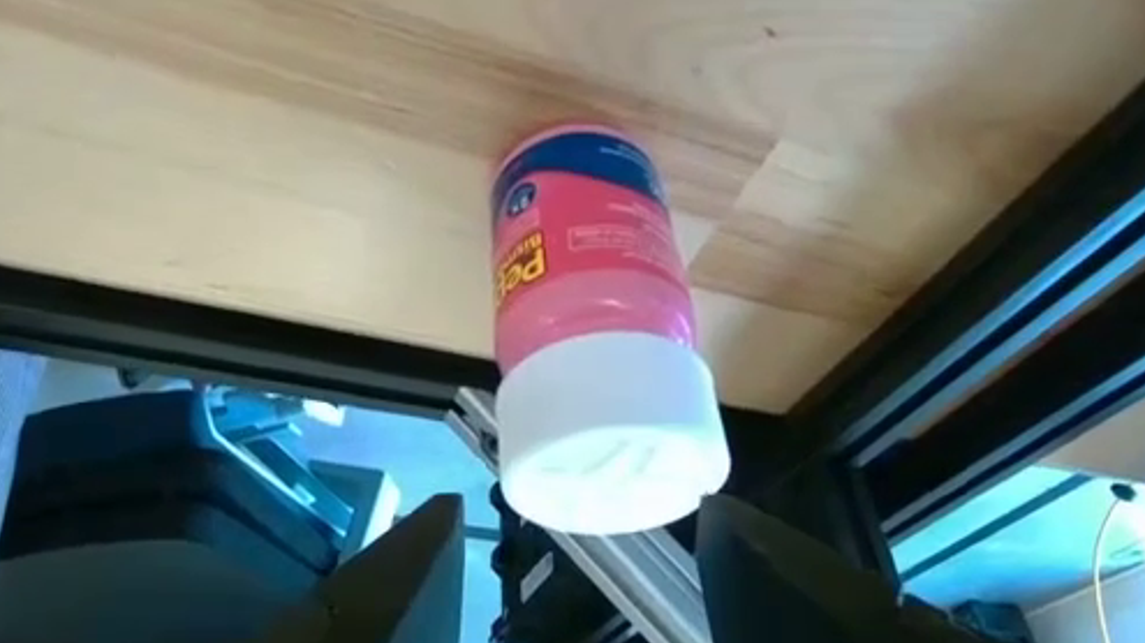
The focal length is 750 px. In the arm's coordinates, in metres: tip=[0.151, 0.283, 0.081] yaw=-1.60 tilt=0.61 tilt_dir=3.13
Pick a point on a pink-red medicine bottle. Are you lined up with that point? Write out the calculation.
Pink-red medicine bottle: at (581, 244)
Going straight down, the gripper lands at: (575, 361)
Offset right in the picture ≈ 0.003 m
Offset up in the picture ≈ 0.001 m
Picture right, in the arm's axes = (cos(yaw), sin(yaw)) = (cos(-1.60), sin(-1.60)) = (-0.029, -1.000)
Picture up, in the arm's axes = (-sin(yaw), cos(yaw)) = (1.000, -0.029)
Move = offset right × picture right + offset up × picture up = 0.003 × (-0.029, -1.000) + 0.001 × (1.000, -0.029) = (0.001, -0.003) m
New position = tip + move = (0.151, 0.283) + (0.001, -0.003) = (0.152, 0.280) m
Distance to move = √(0.001² + (-0.003)²) = 0.003 m
Lined up (within 0.02 m)? 0.003 < 0.02, so yes
